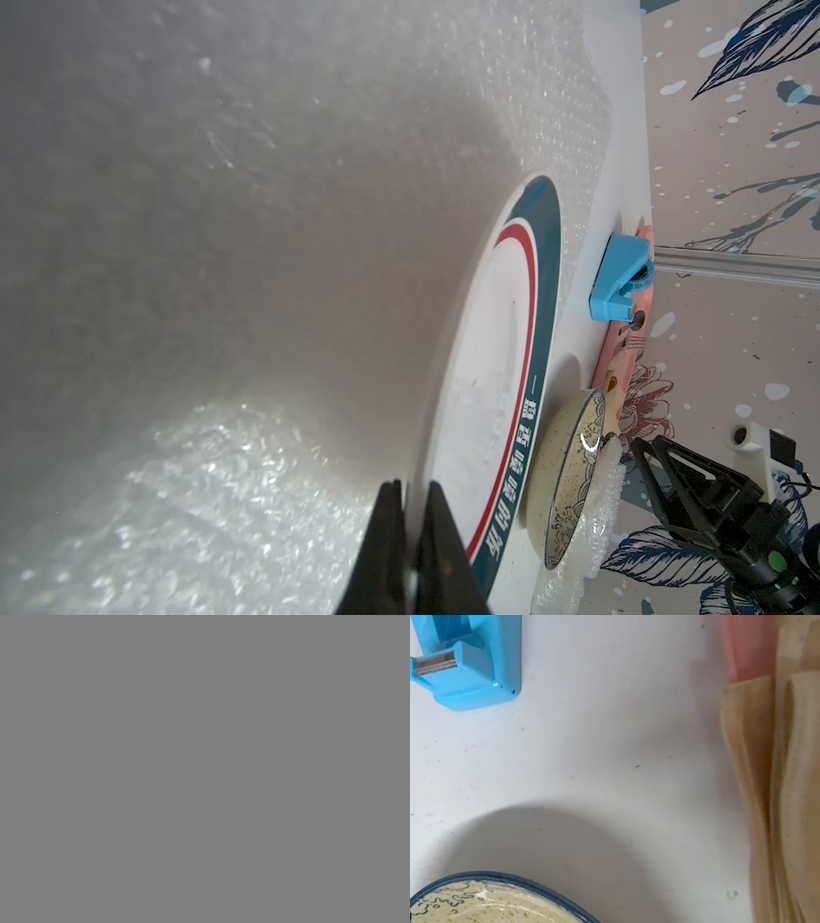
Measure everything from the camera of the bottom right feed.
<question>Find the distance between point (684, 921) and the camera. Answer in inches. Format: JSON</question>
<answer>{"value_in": 6.1}</answer>
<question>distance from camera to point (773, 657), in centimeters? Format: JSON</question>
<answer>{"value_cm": 15.4}</answer>
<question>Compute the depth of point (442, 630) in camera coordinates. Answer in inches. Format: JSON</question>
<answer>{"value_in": 6.4}</answer>
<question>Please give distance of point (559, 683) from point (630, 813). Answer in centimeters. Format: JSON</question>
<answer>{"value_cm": 7.1}</answer>
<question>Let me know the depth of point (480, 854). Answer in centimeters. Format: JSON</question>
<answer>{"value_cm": 17.7}</answer>
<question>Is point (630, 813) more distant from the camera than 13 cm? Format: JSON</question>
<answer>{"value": true}</answer>
